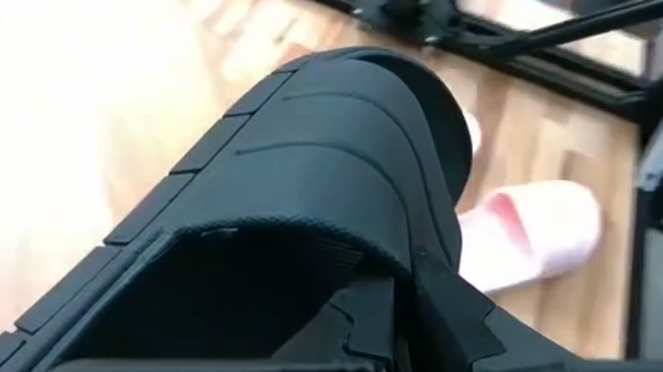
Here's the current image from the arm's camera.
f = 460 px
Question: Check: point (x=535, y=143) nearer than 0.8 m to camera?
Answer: yes

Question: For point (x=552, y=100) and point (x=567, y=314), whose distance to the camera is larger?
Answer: point (x=552, y=100)

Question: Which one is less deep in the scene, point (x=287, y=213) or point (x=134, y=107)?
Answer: point (x=287, y=213)

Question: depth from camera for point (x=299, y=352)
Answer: about 0.059 m

